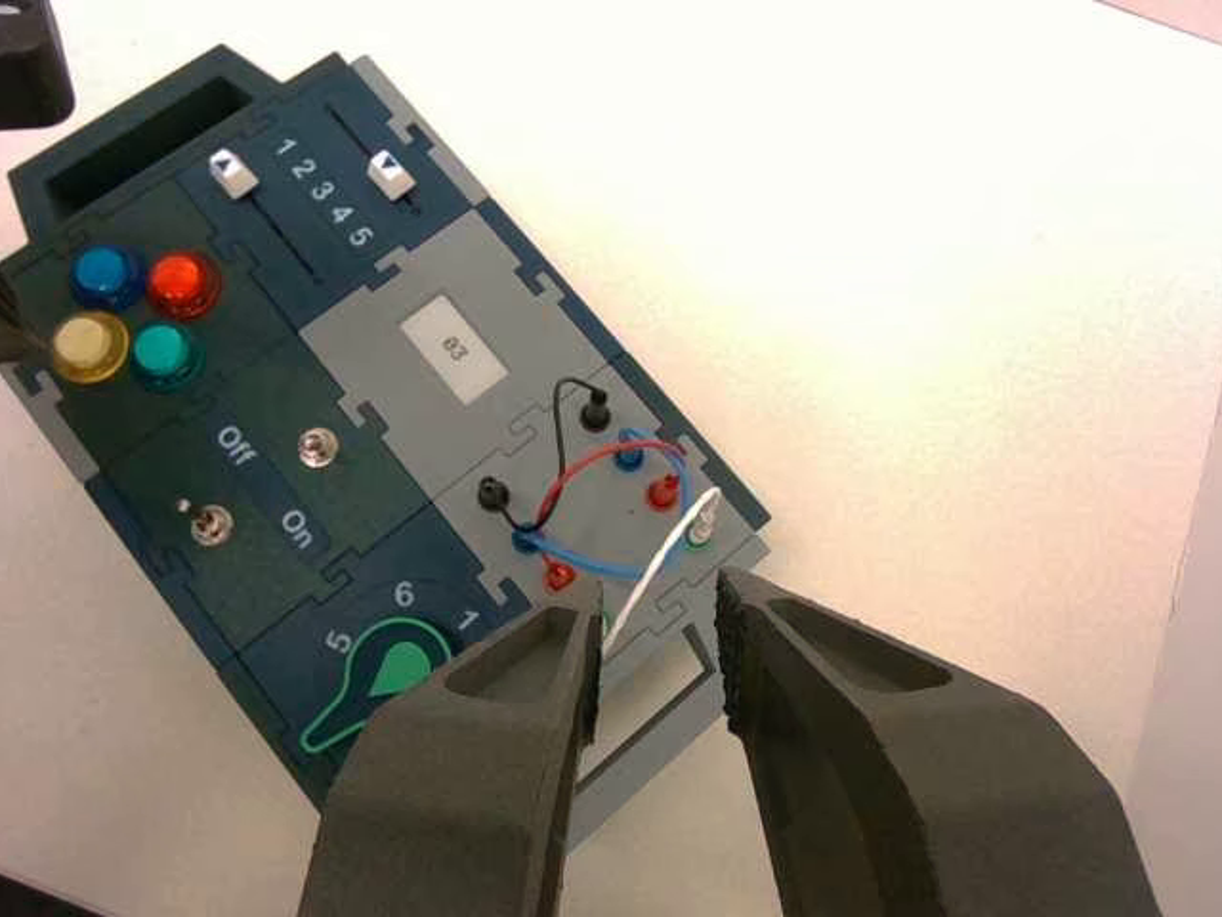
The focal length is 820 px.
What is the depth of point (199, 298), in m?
0.361
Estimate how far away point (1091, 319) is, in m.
0.486
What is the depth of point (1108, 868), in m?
0.070
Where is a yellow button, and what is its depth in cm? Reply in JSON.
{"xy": [88, 344], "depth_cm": 34.9}
